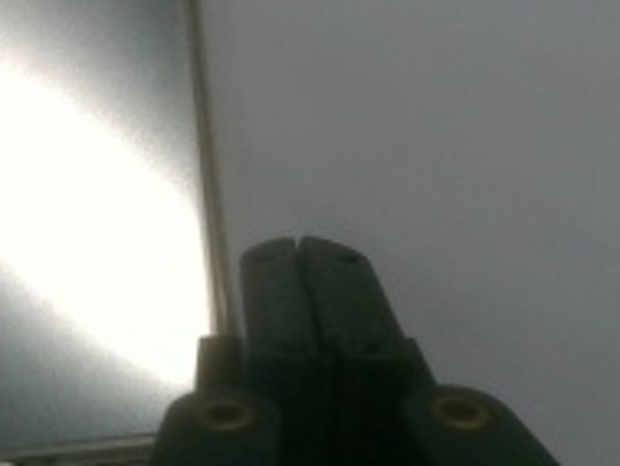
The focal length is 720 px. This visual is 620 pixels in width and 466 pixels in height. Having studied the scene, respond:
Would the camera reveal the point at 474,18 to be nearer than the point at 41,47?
No

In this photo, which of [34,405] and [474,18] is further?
[474,18]

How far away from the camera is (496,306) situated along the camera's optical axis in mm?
125

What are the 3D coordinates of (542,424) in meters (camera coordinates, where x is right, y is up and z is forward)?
(0.036, -0.030, 0.117)

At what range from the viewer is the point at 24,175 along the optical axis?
0.119m

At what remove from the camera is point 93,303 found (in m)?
0.112

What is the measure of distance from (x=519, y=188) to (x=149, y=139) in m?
0.068

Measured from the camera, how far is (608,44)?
0.509ft

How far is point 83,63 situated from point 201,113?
0.025m

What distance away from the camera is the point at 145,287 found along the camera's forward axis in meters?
0.115

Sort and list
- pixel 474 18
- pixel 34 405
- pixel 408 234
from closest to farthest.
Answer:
1. pixel 34 405
2. pixel 408 234
3. pixel 474 18

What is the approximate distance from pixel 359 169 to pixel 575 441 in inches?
2.26

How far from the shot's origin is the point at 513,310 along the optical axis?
125mm

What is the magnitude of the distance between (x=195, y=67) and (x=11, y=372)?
2.58 inches

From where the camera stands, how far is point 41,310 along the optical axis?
0.110m

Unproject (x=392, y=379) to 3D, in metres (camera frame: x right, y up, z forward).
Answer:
(0.008, -0.015, 0.073)

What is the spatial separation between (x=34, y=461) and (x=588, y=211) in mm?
104

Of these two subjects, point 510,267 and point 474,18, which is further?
point 474,18

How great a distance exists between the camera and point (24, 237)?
11.5cm

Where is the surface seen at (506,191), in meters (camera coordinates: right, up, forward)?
(0.035, 0.007, 0.135)

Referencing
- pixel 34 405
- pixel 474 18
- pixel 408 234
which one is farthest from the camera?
pixel 474 18

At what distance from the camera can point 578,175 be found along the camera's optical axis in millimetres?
139

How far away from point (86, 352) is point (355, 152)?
60 mm
